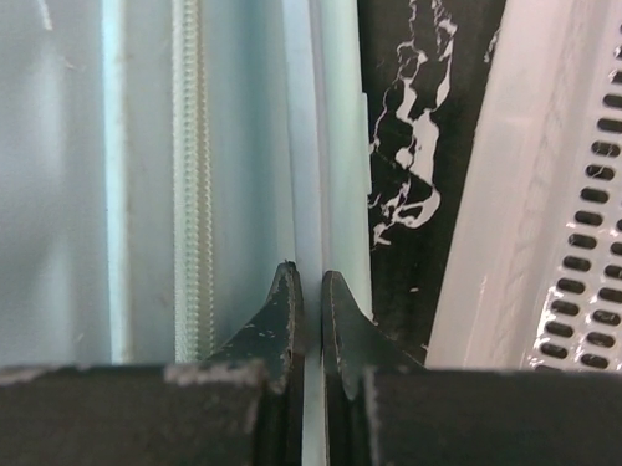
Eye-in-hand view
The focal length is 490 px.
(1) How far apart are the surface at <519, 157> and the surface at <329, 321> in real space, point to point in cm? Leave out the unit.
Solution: 14.2
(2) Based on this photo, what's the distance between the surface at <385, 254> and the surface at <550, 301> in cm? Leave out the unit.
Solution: 7.3
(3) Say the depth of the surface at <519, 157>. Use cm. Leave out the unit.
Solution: 20.4
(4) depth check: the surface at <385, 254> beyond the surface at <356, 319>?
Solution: Yes.
